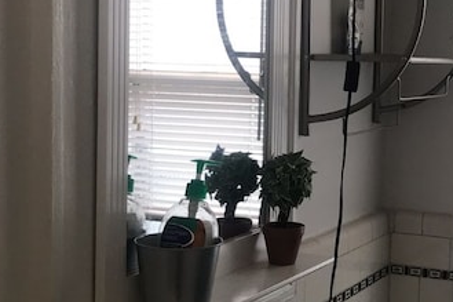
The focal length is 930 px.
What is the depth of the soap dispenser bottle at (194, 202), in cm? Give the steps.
Opposite edges: (199, 158), (198, 246)
Physical size ≈ 13.5 cm
Apparent size = √((199 − 198)² + (246 − 158)²) = 88 px
Depth = focal length × physical size ÷ apparent size = 930 × 13.5 ÷ 88 = 142.7 cm
